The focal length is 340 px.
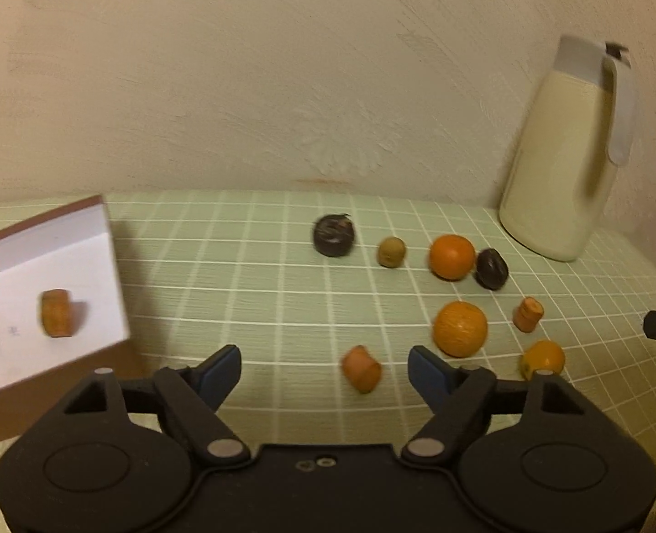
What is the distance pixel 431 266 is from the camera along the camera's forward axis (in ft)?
0.96

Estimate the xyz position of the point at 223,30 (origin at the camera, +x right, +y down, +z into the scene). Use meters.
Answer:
(-0.116, -0.262, 0.297)

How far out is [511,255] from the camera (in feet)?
1.12

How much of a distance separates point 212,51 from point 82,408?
0.38 metres

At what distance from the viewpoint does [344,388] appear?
198 mm

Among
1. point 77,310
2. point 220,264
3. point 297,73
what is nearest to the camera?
point 77,310

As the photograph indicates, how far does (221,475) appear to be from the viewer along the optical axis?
0.05 meters

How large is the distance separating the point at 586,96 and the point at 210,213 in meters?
0.42

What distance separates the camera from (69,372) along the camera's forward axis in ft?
0.44

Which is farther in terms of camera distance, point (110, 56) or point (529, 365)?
point (110, 56)

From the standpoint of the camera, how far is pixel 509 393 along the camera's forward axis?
8.2 cm

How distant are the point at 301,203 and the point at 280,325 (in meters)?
0.18

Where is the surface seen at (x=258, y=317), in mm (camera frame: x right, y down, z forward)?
(-50, 37, 238)

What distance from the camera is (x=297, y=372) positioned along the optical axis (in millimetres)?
204

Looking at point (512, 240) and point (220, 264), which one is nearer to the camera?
point (220, 264)

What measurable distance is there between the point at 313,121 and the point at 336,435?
1.097 feet

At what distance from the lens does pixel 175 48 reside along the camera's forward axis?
300 mm

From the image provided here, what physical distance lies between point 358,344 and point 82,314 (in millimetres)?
213

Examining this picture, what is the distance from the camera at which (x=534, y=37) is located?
30.5 cm

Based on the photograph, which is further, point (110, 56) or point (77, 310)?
point (110, 56)

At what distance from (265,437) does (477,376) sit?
0.409ft

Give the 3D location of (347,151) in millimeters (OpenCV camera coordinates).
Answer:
(24, -141, 400)

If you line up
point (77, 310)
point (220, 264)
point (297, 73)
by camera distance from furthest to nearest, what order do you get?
point (297, 73) → point (220, 264) → point (77, 310)
